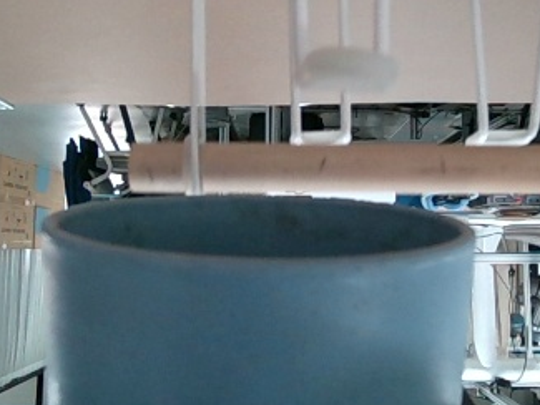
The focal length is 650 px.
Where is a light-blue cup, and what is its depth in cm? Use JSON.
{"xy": [258, 349], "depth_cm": 9.0}
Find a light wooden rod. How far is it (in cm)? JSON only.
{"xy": [231, 166], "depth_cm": 16.7}
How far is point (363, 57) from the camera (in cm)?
12.8
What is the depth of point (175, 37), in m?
0.589
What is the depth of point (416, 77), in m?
0.733
